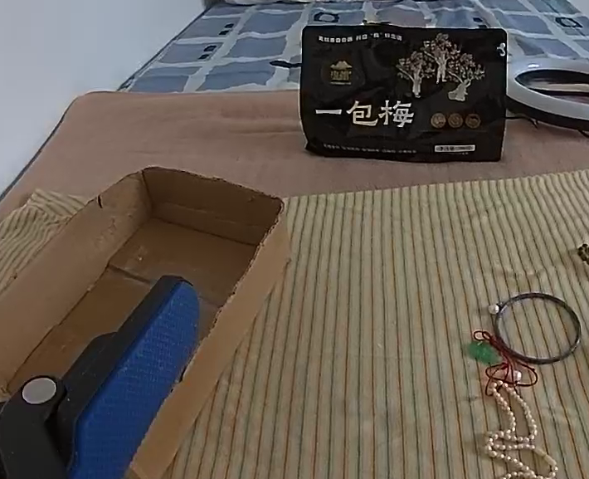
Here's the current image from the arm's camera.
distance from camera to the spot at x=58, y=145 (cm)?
Roughly 66.8 centimeters from the viewpoint.

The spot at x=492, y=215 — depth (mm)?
About 476 millimeters.

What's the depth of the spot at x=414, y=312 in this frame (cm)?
It's 40.0 centimeters away.

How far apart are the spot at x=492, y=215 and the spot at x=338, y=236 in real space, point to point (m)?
My estimate is 0.152 meters.

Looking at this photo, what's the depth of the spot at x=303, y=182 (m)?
Approximately 0.561 meters.

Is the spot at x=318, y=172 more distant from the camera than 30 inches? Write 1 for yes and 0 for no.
0

